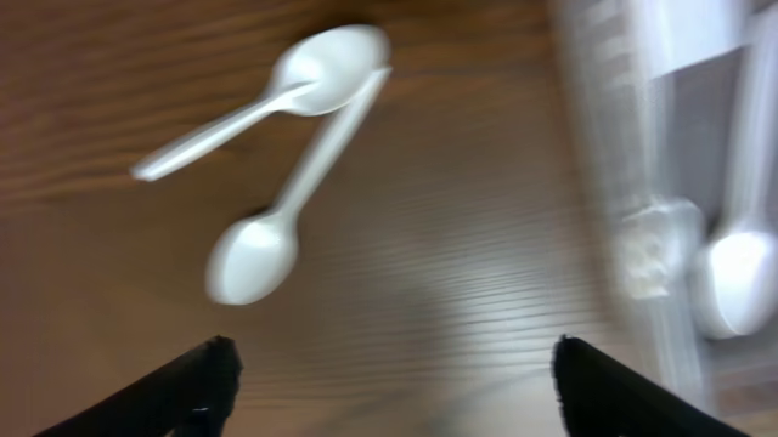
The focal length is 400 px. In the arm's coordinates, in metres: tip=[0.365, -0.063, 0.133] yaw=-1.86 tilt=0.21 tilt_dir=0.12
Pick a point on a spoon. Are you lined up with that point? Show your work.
Spoon: pixel (322, 71)
Spot straight below the gripper: (411, 213)
Offset right in the image ~ -0.048 m
Offset up in the image ~ 0.078 m
Image right, in the arm's axes = (cos(yaw), sin(yaw)) = (cos(-1.86), sin(-1.86)) = (-0.285, -0.958)
Image up, in the arm's axes = (-sin(yaw), cos(yaw)) = (0.958, -0.285)
Move = offset right * image right + offset up * image up = -0.048 * (-0.285, -0.958) + 0.078 * (0.958, -0.285) = (0.088, 0.024) m
Goal = tip + move = (0.365, -0.063) + (0.088, 0.024) = (0.453, -0.039) m
Length of the move = sqrt(0.088**2 + 0.024**2) = 0.091 m
Lined up (within 0.02 m)? 0.091 >= 0.02, so no
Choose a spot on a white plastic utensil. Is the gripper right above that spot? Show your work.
White plastic utensil: pixel (255, 253)
Spot straight below the gripper: (411, 213)
Offset right in the image ~ -0.094 m
Offset up in the image ~ -0.027 m
Image right, in the arm's axes = (cos(yaw), sin(yaw)) = (cos(-1.86), sin(-1.86)) = (-0.285, -0.958)
Image up, in the arm's axes = (-sin(yaw), cos(yaw)) = (0.958, -0.285)
Move = offset right * image right + offset up * image up = -0.094 * (-0.285, -0.958) + (-0.027) * (0.958, -0.285) = (0.001, 0.098) m
Goal = tip + move = (0.365, -0.063) + (0.001, 0.098) = (0.366, 0.035) m
Length of the move = sqrt(0.001**2 + 0.098**2) = 0.098 m
Lined up (within 0.02 m)? 0.098 >= 0.02, so no
